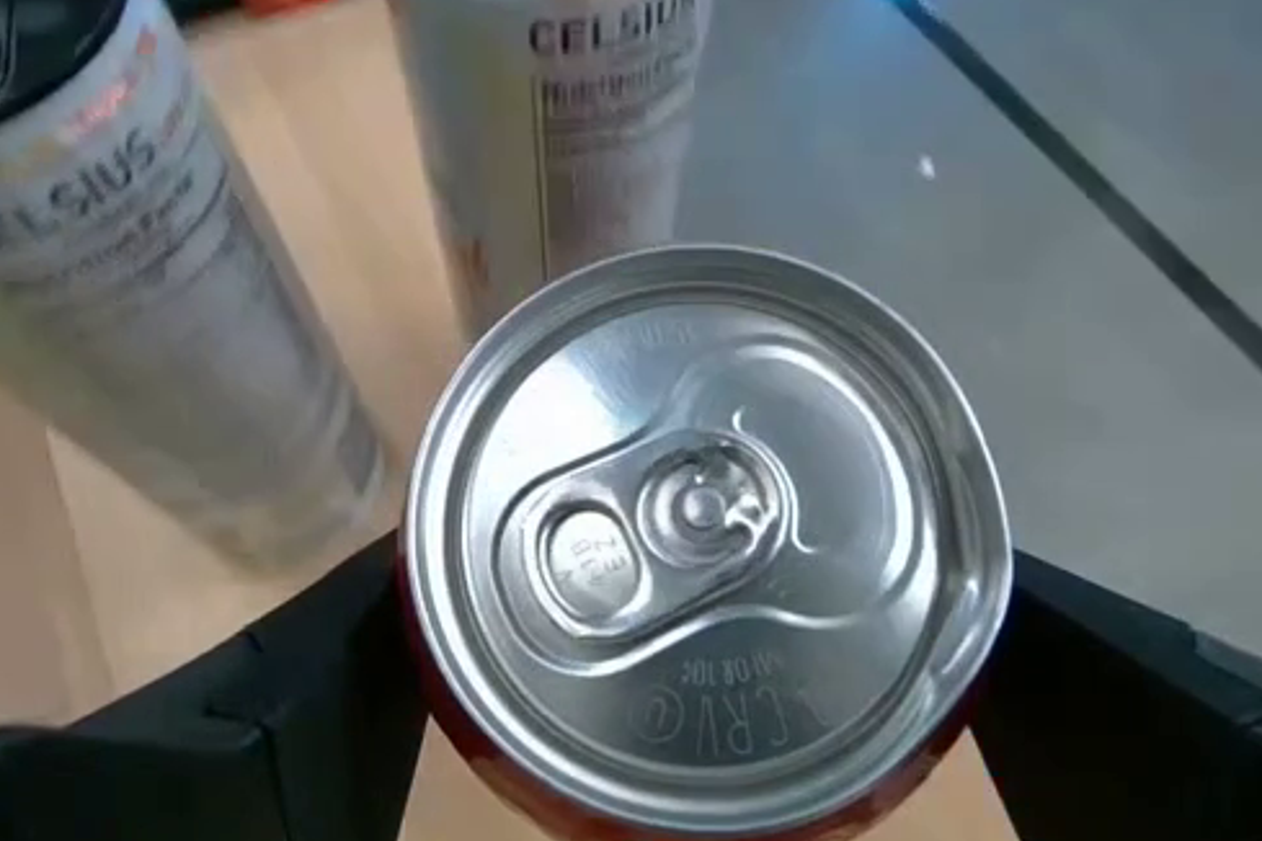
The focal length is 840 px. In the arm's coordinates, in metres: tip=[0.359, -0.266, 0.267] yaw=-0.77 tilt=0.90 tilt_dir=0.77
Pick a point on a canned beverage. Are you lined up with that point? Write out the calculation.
Canned beverage: at (705, 543)
Where the gripper would land if it went straight down: (708, 556)
Offset right in the picture ≈ -0.004 m
Offset up in the picture ≈ -0.010 m
Picture right, in the arm's axes = (cos(yaw), sin(yaw)) = (cos(-0.77), sin(-0.77)) = (0.718, -0.696)
Picture up, in the arm's axes = (-sin(yaw), cos(yaw)) = (0.696, 0.718)
Move = offset right × picture right + offset up × picture up = -0.004 × (0.718, -0.696) + (-0.010) × (0.696, 0.718) = (-0.010, -0.004) m
New position = tip + move = (0.359, -0.266) + (-0.010, -0.004) = (0.349, -0.270) m
Length of the move = √((-0.010)² + (-0.004)²) = 0.011 m
Lined up (within 0.02 m)? 0.011 < 0.02, so yes
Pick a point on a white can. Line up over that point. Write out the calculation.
White can: at (550, 39)
Where the gripper would land if it went straight down: (708, 556)
Offset right in the picture ≈ -0.024 m
Offset up in the picture ≈ 0.073 m
Picture right, in the arm's axes = (cos(yaw), sin(yaw)) = (cos(-0.77), sin(-0.77)) = (0.718, -0.696)
Picture up, in the arm's axes = (-sin(yaw), cos(yaw)) = (0.696, 0.718)
Move = offset right × picture right + offset up × picture up = -0.024 × (0.718, -0.696) + 0.073 × (0.696, 0.718) = (0.034, 0.069) m
New position = tip + move = (0.359, -0.266) + (0.034, 0.069) = (0.393, -0.197) m
Length of the move = √(0.034² + 0.069²) = 0.077 m
Lined up before moving (within 0.02 m)? 0.077 ≥ 0.02, so no
